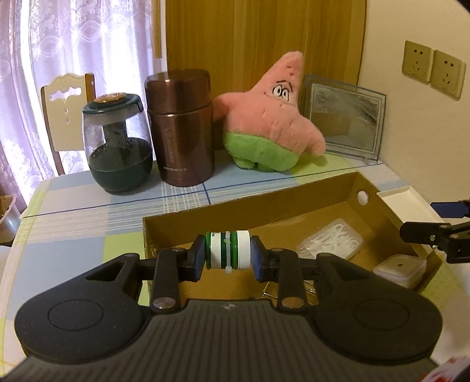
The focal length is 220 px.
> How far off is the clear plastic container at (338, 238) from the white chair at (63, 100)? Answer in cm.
Roughly 115.2 cm.
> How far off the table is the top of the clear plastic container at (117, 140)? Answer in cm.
Roughly 16.1 cm.
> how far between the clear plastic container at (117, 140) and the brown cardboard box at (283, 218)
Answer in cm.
Roughly 29.9 cm.
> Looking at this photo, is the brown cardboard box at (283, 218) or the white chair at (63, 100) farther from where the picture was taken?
The white chair.
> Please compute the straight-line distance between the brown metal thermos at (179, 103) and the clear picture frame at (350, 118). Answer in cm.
Roughly 38.9 cm.
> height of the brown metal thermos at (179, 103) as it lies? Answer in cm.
Roughly 18.4 cm.
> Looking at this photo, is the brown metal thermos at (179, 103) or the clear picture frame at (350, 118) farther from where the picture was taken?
The clear picture frame.
